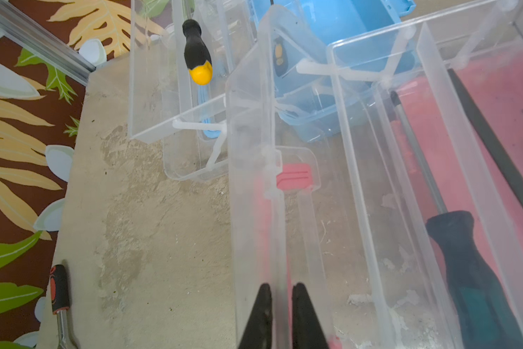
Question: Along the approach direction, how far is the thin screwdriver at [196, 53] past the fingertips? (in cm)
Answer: 21

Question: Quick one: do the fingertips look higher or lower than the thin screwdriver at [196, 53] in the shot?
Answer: lower

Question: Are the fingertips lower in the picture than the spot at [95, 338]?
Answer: no

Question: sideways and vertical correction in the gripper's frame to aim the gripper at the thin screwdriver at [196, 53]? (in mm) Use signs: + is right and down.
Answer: -93, -73

